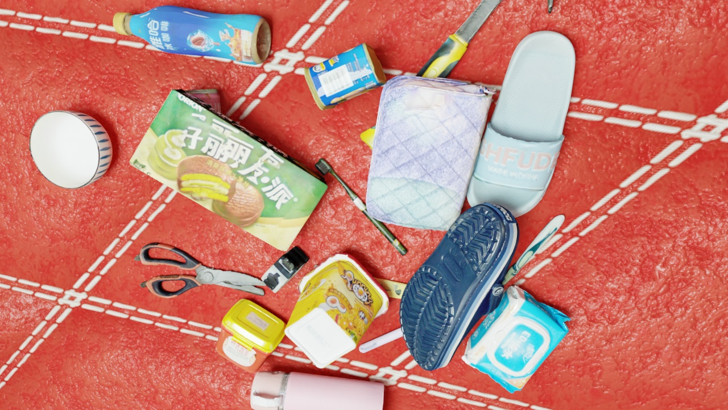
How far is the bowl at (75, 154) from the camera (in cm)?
79.5
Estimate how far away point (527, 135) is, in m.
0.621
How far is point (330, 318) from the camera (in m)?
0.671
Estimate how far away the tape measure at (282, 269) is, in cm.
77.4
